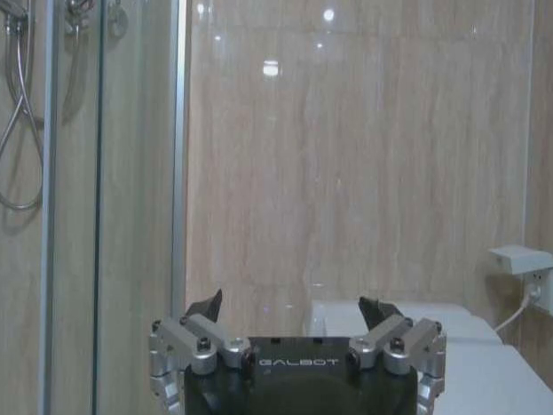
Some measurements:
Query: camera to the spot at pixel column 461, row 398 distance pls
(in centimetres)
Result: 47.9 centimetres
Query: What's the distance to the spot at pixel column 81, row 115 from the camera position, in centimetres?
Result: 45.0 centimetres
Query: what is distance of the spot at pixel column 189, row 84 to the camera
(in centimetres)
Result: 87.6 centimetres
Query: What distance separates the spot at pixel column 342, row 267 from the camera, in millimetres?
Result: 847 millimetres
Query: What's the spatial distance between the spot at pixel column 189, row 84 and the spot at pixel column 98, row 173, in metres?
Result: 0.445 metres
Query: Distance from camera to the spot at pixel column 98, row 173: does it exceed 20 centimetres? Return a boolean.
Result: true
